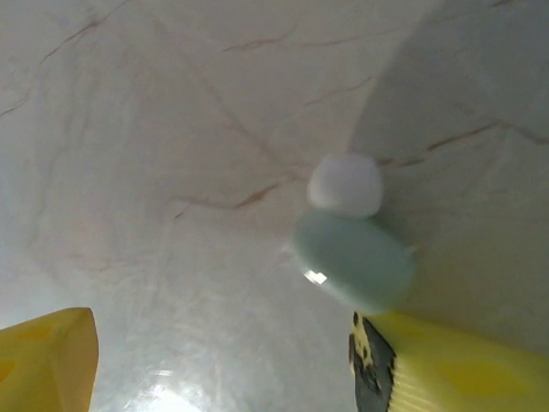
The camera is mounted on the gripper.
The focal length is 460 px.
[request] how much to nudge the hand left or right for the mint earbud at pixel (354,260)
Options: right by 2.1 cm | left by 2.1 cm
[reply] right by 2.1 cm
